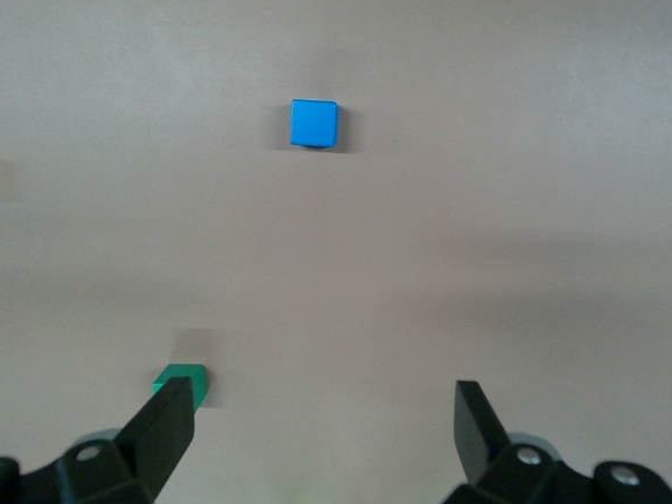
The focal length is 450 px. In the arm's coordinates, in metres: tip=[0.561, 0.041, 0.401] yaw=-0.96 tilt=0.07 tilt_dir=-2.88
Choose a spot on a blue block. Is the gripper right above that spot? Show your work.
Blue block: pixel (312, 117)
Spot straight below the gripper: (353, 218)
Error right in the image ≈ -0.042 m
Error up in the image ≈ 0.122 m
Image right, in the arm's axes = (cos(yaw), sin(yaw)) = (cos(-0.96), sin(-0.96)) = (0.574, -0.819)
Image up, in the arm's axes = (-sin(yaw), cos(yaw)) = (0.819, 0.574)
Move = error right · image right + error up · image up = -0.042 · (0.574, -0.819) + 0.122 · (0.819, 0.574) = (0.076, 0.104) m
New position = tip + move = (0.561, 0.041) + (0.076, 0.104) = (0.637, 0.145) m
Length of the move = √(0.076² + 0.104²) = 0.129 m
Lined up (within 0.02 m)? 0.129 ≥ 0.02, so no
